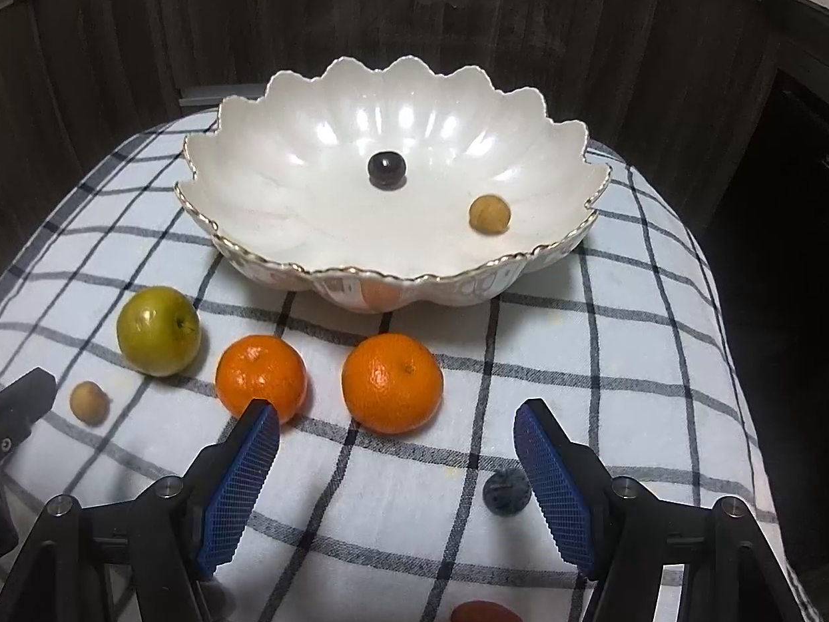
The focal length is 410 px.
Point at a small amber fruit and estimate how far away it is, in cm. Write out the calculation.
Position in the image: (489, 215)
Endpoints: (469, 214), (510, 214)
Apparent size = 510 − 469 = 41 px
Physical size ≈ 2.8 cm
Distance = focal length × physical size ÷ apparent size = 410 × 2.8 ÷ 41 = 28.0 cm
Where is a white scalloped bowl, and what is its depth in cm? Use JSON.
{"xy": [282, 194], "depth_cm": 29.8}
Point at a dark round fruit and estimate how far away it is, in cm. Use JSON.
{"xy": [508, 491], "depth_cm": 15.7}
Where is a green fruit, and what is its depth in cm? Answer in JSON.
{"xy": [160, 319], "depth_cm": 18.0}
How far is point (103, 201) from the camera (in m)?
0.301
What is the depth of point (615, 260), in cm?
26.9
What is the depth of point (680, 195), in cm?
59.5
